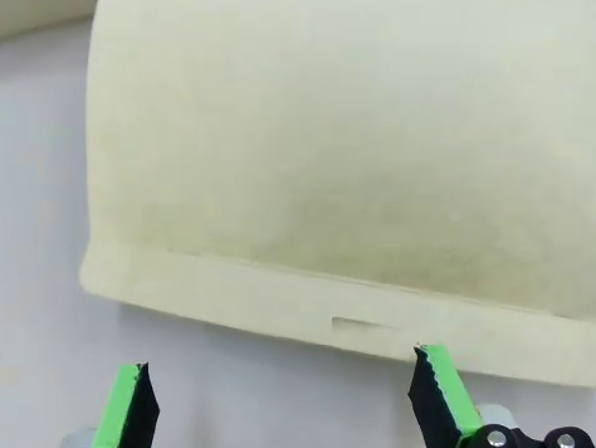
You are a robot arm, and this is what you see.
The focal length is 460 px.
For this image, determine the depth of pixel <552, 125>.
About 14.0 cm.

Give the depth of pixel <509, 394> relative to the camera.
About 19.6 cm.

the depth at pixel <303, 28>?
About 15.6 cm.

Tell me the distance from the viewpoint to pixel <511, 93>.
About 14.4 cm.

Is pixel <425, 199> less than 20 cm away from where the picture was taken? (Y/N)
Y.

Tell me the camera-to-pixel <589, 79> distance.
About 14.1 cm.

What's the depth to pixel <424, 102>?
About 14.7 cm.

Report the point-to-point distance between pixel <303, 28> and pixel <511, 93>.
About 7.7 cm.

